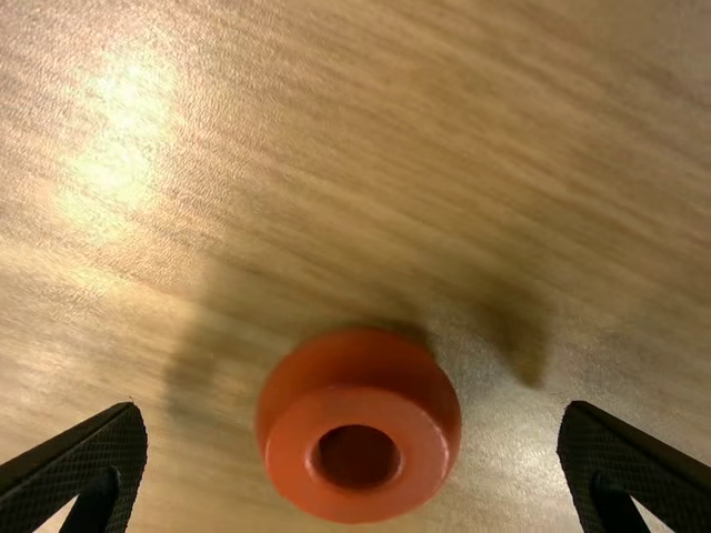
Operator: Give me the depth of the spot at 540,219. (Unit: cm)
Robot: Approx. 8.5 cm
Operator: How far back from the lens is the spot at 53,327? (Unit: cm)
Robot: Approx. 9.7 cm
Operator: Is it more than 18 cm from the camera to the spot at 176,33? True or false?
Robot: False
Operator: How much distance separates the camera from the spot at 319,406? (Unit: cm)
Robot: Approx. 7.9 cm
Operator: Find the distance between the spot at 631,62 and the camera. (Unit: cm)
Robot: Approx. 7.4 cm
Operator: Looking at this photo, what's the depth of the spot at 160,249? (Unit: cm)
Robot: Approx. 8.9 cm
Operator: Tell me how far into the scene the spot at 516,331 sits, measured from the camera. (Unit: cm)
Robot: Approx. 9.5 cm
